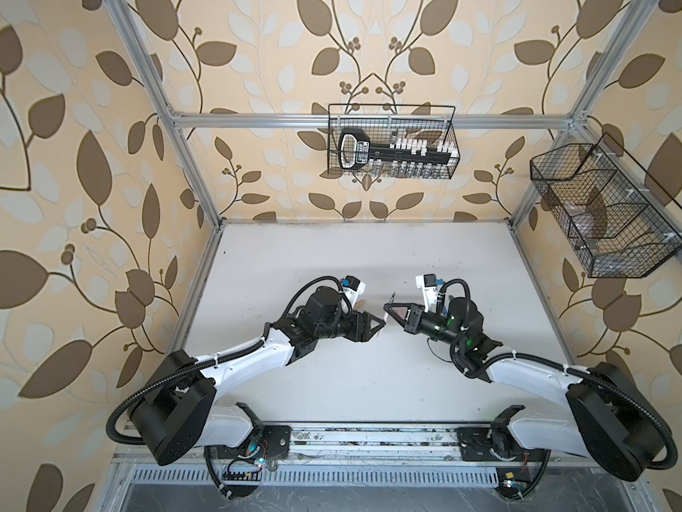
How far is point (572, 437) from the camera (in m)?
0.50
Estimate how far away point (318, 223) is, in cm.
122.2
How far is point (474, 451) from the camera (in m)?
0.74
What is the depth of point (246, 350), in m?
0.51
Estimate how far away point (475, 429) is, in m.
0.79
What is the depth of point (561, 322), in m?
1.00
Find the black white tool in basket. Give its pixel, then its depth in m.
(355, 149), 0.846 m
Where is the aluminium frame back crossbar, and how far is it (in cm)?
(174, 119), 92.3 cm
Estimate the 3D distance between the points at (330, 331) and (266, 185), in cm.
65.6
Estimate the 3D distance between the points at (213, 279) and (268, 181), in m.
0.39
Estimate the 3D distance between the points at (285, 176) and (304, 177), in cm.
6.7
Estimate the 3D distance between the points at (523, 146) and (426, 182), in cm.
31.7
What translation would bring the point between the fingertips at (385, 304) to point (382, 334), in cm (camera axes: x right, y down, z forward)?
-0.7, 7.5, -0.4
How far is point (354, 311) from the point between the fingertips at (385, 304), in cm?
9.9
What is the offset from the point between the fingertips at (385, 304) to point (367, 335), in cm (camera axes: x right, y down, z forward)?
-5.2, 5.9, -7.6
